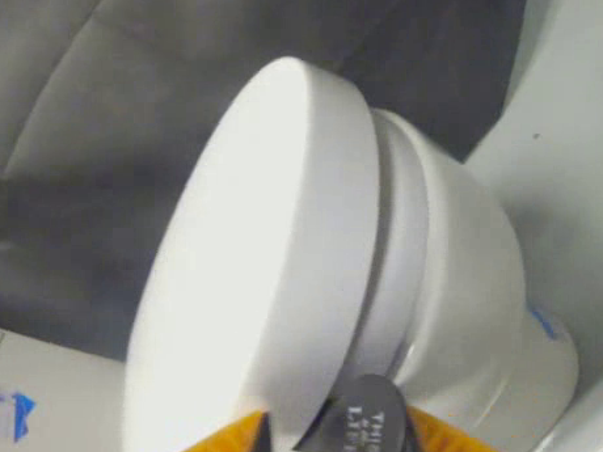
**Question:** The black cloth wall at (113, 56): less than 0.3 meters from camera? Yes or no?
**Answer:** no

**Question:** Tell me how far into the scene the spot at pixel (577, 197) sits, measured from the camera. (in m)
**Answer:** 0.540 meters

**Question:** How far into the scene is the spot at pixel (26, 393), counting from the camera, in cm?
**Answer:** 38.6 centimeters

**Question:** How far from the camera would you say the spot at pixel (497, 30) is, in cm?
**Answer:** 67.3 centimeters

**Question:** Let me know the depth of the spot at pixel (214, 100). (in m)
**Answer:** 0.632 meters

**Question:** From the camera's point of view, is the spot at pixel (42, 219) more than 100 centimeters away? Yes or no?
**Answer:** no

